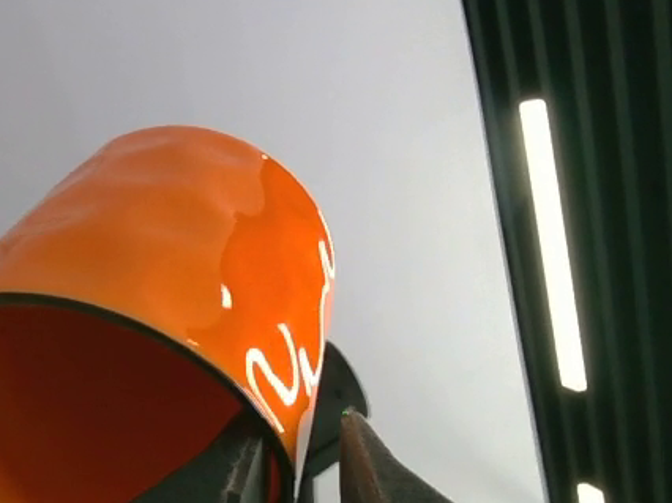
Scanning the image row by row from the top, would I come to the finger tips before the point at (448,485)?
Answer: Yep.
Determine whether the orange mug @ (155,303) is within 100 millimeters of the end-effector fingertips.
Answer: Yep.
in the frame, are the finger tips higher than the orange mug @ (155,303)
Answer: Nope.
